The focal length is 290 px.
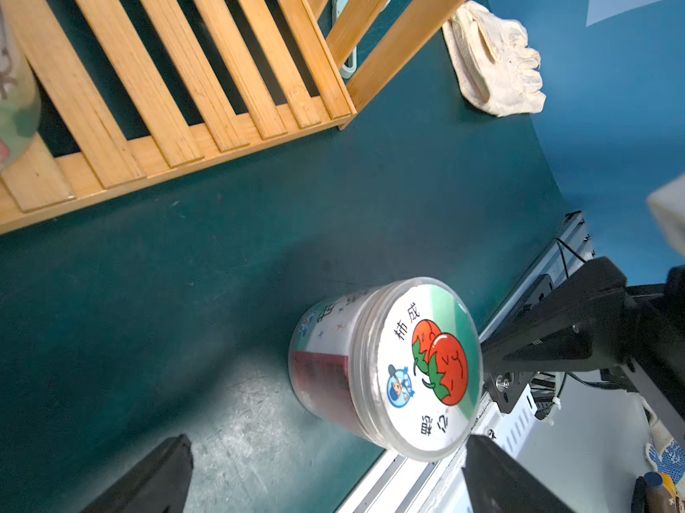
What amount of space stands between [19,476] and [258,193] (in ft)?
0.56

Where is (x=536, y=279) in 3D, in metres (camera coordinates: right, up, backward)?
(0.251, -0.030, -0.387)

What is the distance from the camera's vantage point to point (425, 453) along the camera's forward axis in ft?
0.40

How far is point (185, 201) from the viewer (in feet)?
0.55

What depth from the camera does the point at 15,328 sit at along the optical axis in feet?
0.38

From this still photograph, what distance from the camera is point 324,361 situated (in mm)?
145

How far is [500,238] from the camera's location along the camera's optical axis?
1.202ft

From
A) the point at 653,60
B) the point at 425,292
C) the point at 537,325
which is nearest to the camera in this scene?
the point at 425,292

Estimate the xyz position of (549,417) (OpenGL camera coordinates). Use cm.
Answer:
(25.6, -18.8, -35.8)

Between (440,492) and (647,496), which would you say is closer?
(440,492)

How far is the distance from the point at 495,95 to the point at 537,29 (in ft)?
0.56

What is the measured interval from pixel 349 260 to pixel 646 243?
22.07 inches

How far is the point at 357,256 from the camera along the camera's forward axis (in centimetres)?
23.3

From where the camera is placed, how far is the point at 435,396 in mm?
131

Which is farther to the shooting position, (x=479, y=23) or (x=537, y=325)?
(x=479, y=23)

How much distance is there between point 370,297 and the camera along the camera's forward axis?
0.14 meters

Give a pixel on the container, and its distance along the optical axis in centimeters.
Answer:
(411, 369), 12.6 centimeters

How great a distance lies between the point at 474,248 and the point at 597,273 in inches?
6.73
